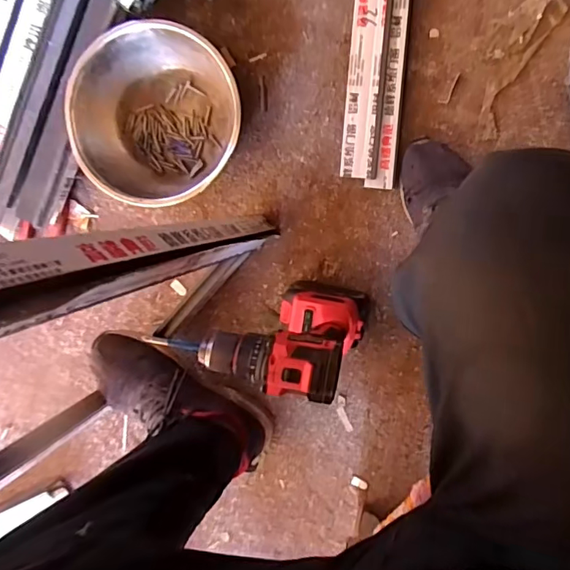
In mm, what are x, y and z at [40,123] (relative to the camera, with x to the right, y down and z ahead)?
(-329, -232, 733)

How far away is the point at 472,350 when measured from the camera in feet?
0.784

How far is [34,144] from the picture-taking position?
74.2cm

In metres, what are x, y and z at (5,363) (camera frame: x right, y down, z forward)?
(-0.409, 0.109, 0.855)

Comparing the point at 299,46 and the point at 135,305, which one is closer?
the point at 299,46

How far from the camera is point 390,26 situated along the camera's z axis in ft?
1.956

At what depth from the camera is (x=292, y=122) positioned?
68.5cm

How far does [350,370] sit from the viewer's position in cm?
73.0

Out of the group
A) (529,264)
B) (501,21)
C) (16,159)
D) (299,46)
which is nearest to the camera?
(529,264)

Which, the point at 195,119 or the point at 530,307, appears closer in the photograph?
the point at 530,307

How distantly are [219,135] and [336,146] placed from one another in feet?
0.564

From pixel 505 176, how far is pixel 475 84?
472mm

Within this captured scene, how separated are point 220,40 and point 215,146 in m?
0.149

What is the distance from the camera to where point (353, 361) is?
727mm

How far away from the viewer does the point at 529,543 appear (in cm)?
29.7

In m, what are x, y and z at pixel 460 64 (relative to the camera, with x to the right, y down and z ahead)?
(0.241, -0.305, 0.602)

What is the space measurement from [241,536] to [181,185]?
54.6cm

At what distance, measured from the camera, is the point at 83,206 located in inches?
31.03

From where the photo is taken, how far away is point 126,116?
73.0 cm

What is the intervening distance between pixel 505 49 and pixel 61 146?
0.625m

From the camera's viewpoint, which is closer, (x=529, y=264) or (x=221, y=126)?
(x=529, y=264)

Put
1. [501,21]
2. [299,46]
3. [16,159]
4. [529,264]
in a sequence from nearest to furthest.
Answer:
[529,264]
[501,21]
[299,46]
[16,159]

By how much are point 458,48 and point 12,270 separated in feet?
1.908
